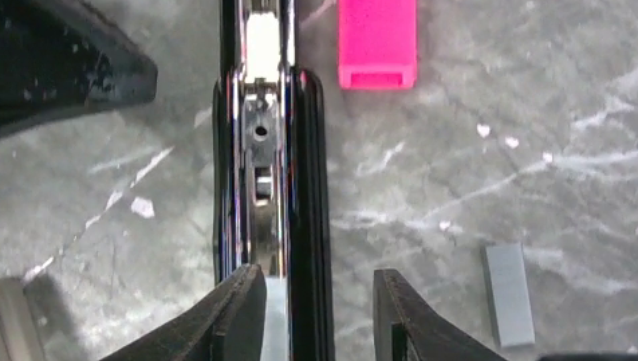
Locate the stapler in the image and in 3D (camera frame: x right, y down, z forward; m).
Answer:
(310, 197), at (-0.003, 0.006, 0.191)

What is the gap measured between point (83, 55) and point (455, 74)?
121mm

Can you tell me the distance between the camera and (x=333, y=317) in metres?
0.20

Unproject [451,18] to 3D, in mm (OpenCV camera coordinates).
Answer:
(46, -56, 203)

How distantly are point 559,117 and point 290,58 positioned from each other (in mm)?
95

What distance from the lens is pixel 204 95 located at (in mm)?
206

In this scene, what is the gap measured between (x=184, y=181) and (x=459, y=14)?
112mm

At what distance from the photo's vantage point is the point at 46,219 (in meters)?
0.21

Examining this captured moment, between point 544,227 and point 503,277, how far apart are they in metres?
0.02

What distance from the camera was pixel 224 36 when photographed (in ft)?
0.61

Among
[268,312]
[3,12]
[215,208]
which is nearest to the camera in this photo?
[3,12]

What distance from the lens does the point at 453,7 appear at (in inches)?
7.99

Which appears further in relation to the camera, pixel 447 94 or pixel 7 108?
pixel 447 94

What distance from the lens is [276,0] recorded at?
18.4 centimetres

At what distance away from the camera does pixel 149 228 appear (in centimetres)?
20.6

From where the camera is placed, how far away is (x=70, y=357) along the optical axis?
0.20m

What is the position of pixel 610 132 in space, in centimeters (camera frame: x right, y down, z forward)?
(10.1, -1.7, 19.8)

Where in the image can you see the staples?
(272, 338)

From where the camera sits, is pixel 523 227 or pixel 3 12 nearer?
pixel 3 12
